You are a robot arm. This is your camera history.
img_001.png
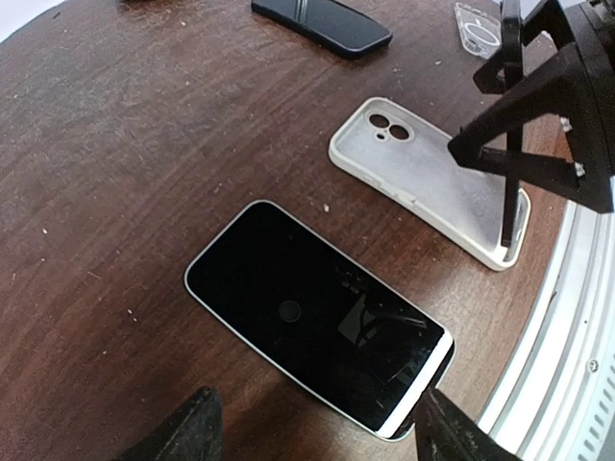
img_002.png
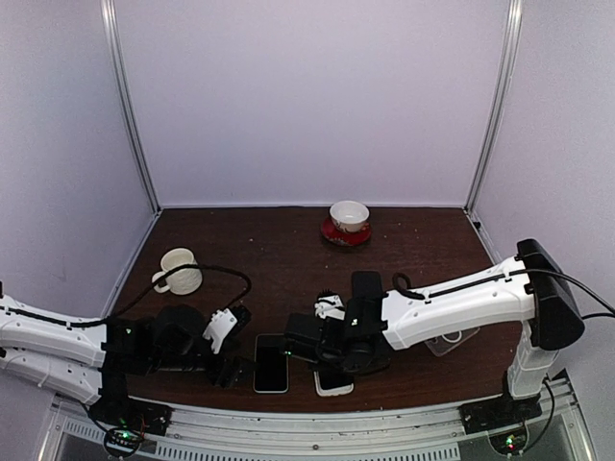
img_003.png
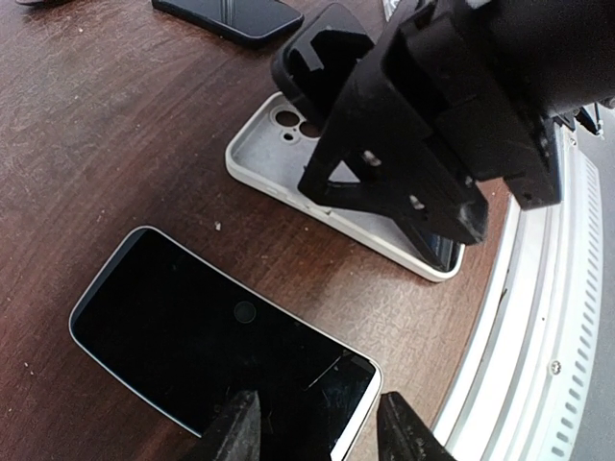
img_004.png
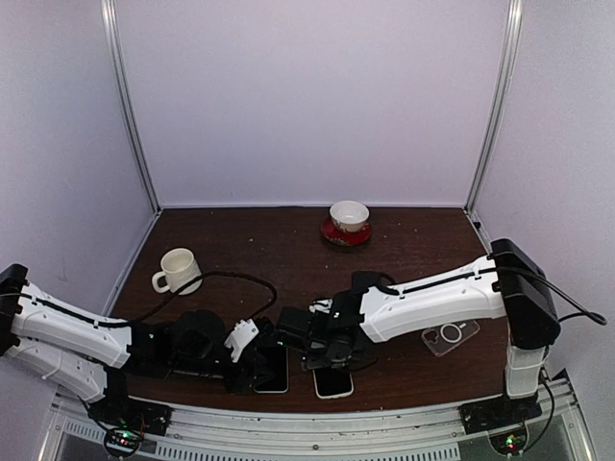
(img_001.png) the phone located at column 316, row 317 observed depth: 165 millimeters
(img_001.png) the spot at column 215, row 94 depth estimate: 231 millimeters
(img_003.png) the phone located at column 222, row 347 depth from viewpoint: 136 millimeters
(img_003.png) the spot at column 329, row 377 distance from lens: 140 millimeters
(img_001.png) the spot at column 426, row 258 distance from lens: 195 millimeters
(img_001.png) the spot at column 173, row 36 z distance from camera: 262 millimeters
